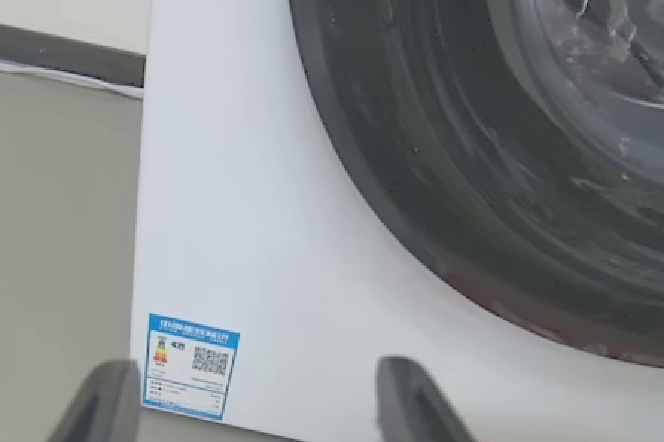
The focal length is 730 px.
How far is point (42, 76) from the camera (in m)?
0.991
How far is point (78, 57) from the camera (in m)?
1.008
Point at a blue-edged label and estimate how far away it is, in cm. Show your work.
Pixel: (186, 350)
Endpoints: (145, 359), (231, 377)
Apparent size = √((231 - 145)² + (377 - 359)²) = 88 px
Actual size ≈ 6.8 cm
Depth = focal length · actual size / apparent size = 730 · 6.8 / 88 = 56.4 cm
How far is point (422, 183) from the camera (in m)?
0.403
